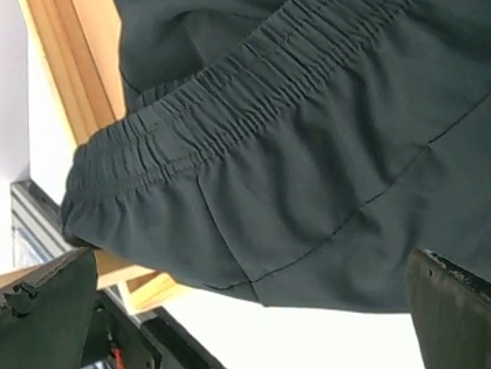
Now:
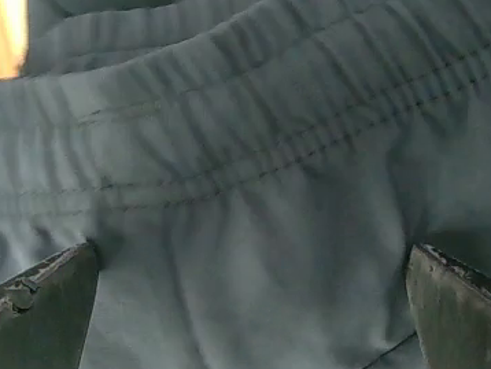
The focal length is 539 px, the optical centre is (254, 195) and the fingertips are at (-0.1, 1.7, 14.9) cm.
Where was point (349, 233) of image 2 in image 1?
[284, 163]
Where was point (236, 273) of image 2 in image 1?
[234, 193]
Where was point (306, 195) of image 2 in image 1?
[259, 147]
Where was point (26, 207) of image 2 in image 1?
[132, 184]
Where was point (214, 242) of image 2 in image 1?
[221, 179]
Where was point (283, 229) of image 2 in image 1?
[251, 166]
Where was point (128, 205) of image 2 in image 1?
[177, 170]
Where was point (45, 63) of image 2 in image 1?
[133, 109]
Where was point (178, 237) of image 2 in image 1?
[202, 180]
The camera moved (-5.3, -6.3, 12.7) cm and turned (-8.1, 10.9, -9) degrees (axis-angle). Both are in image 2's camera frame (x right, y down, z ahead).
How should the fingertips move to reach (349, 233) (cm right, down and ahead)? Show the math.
Match in image 1: (284, 163)
Lens distortion: small
Without the rotation = (284, 163) rotated by (8.1, -10.9, 9) degrees = (192, 82)
Shift in x = 192 - 349 = -157 px
Pixels from centre = 192 - 254 = -62 px
Depth = (focal length * move right - pixels from centre * move ahead) / shift = (539 * (-5.3) - (-62) * 12.7) / (-157) = (-2856.7 - (-787.4)) / (-157) = -2069.3 / (-157) = 13.2 cm
Right of the camera = (x - centre x) * depth / focal length = (349 - 254) * 13.2 / 539 = 2.3 cm
Down from the camera = (y - centre y) * depth / focal length = (233 - 195) * 13.2 / 539 = 0.9 cm
Offset = (right, down, depth) - fingertips = (2.3, 0.9, 13.2) - (-0.1, 1.7, 14.9) = (2.4, -0.8, -1.7) cm
If I closed now, would that point be between the fingertips? no
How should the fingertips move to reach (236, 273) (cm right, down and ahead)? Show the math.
Match in image 1: (234, 193)
Lens distortion: small
Without the rotation = (234, 193) rotated by (8.1, -10.9, 9) degrees = (135, 104)
Shift in y = 104 - 273 = -169 px
Pixels from centre = 104 - 195 = -91 px
Depth = (focal length * move down - pixels from centre * move ahead) / shift = (539 * (-6.3) - (-91) * 12.7) / (-169) = (-3395.7 - (-1155.7)) / (-169) = -2240 / (-169) = 13.3 cm
Right of the camera = (x - centre x) * depth / focal length = (236 - 254) * 13.3 / 539 = -0.4 cm
Down from the camera = (y - centre y) * depth / focal length = (273 - 195) * 13.3 / 539 = 1.9 cm
Offset = (right, down, depth) - fingertips = (-0.4, 1.9, 13.3) - (-0.1, 1.7, 14.9) = (-0.3, 0.2, -1.6) cm
If I closed now, would that point be between the fingertips? maybe
